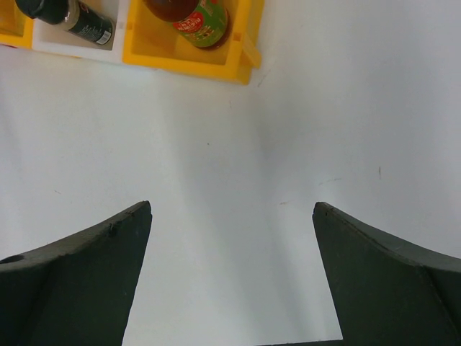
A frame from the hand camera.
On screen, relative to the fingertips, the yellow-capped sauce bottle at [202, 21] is higher.
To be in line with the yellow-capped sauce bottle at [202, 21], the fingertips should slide 28mm left.
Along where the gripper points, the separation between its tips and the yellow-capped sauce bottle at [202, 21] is 193mm.
